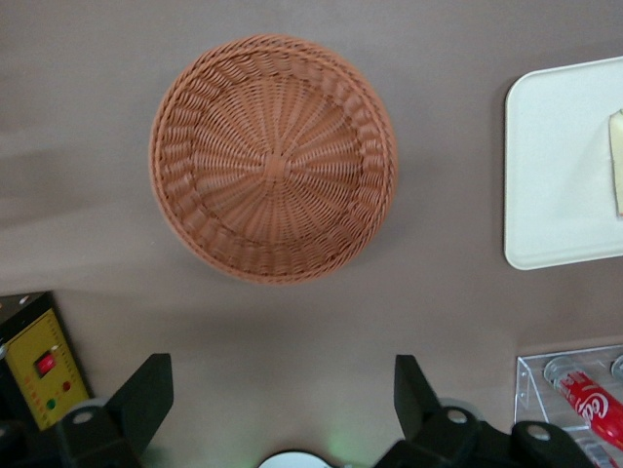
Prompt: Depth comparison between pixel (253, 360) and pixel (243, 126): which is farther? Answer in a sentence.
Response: Pixel (253, 360) is further away.

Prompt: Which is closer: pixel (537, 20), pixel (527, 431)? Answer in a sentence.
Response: The closer one is pixel (527, 431).

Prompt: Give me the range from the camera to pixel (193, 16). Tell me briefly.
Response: 44.3 centimetres from the camera.

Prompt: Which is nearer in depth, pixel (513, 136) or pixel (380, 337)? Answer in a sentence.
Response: Pixel (513, 136) is in front.

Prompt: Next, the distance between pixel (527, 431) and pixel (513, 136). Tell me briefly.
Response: ~47.4 centimetres

